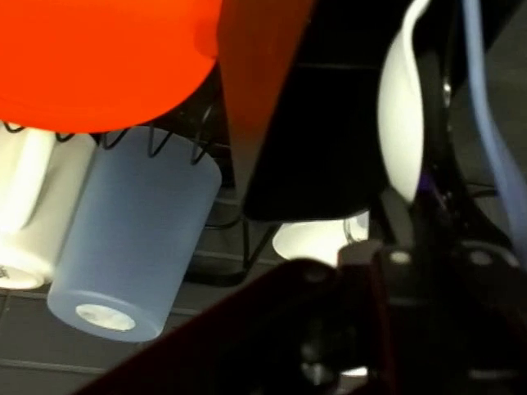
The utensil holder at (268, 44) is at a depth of 0.173 metres.
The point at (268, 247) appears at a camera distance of 0.470 metres.
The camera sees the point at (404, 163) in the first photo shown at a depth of 0.160 metres.
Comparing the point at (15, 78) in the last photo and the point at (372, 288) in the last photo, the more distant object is the point at (15, 78) in the last photo.
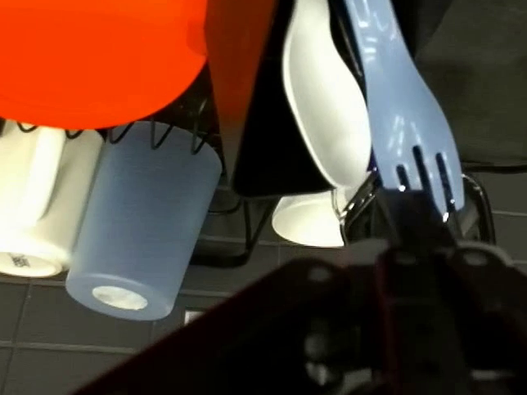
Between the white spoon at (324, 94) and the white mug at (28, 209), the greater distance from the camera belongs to the white mug.
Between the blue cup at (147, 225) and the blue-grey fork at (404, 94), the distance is 0.246 metres.
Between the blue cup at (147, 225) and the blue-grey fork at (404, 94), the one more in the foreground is the blue-grey fork.
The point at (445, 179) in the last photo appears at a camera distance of 0.188 metres.
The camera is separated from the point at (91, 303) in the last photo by 0.409 metres.
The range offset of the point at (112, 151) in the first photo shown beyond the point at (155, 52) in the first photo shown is 0.094 metres.
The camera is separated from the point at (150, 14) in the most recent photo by 0.305 metres.
